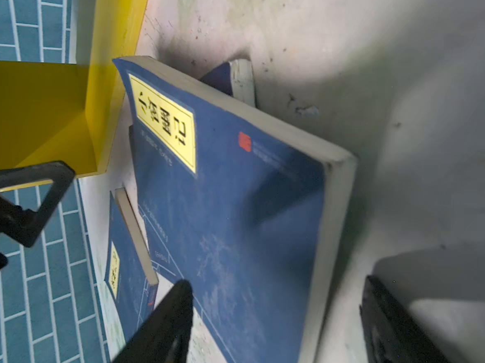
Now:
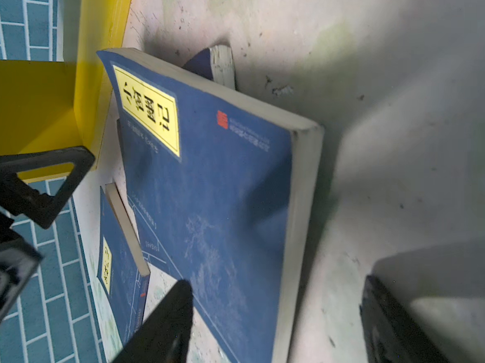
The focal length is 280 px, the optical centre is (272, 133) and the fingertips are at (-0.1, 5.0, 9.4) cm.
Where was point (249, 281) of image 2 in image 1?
[269, 311]
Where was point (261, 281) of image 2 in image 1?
[281, 313]
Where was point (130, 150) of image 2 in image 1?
[142, 158]
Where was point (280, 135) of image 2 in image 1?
[311, 166]
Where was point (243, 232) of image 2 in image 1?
[262, 260]
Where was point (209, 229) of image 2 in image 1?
[225, 251]
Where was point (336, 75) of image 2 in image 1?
[369, 99]
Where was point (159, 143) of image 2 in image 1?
[174, 157]
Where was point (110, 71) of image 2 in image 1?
[125, 80]
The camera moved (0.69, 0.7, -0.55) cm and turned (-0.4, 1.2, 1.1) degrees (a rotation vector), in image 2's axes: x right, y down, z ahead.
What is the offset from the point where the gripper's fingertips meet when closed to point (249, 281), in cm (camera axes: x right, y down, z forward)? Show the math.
In image 1: (269, 311)
Lens distortion: small
Without the rotation = (269, 311) rotated by (0.4, -1.2, -1.1) degrees = (267, 308)
Shift in y = 308 − 281 = 27 px
Pixels from centre = 308 − 133 = 175 px
Depth = (focal length × move down − pixels from centre × move ahead) ÷ shift = (280 × 0.7 − 175 × (-0.55)) ÷ 27 = (196 − (-96.25)) ÷ 27 = 292.25 ÷ 27 = 10.8 cm
Right of the camera ≈ -0.9 cm
Down from the camera ≈ 5.3 cm
Offset = (right, down, depth) − fingertips = (-0.9, 5.3, 10.8) − (-0.1, 5.0, 9.4) = (-0.8, 0.3, 1.4) cm
Would closing now pinch that exact spot? maybe
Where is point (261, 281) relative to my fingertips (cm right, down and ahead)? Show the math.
In image 1: (281, 313)
Lens distortion: small
Without the rotation = (281, 313) rotated by (0.4, -1.2, -1.1) degrees = (279, 310)
Shift in y = 310 − 281 = 29 px
Pixels from centre = 310 − 133 = 177 px
Depth = (focal length × move down − pixels from centre × move ahead) ÷ shift = (280 × 0.7 − 177 × (-0.55)) ÷ 29 = (196 − (-97.35)) ÷ 29 = 293.35 ÷ 29 = 10.1 cm
Right of the camera ≈ -0.4 cm
Down from the camera ≈ 5.0 cm
Offset = (right, down, depth) − fingertips = (-0.4, 5.0, 10.1) − (-0.1, 5.0, 9.4) = (-0.3, 0.0, 0.7) cm
Would closing now pinch that exact spot? maybe
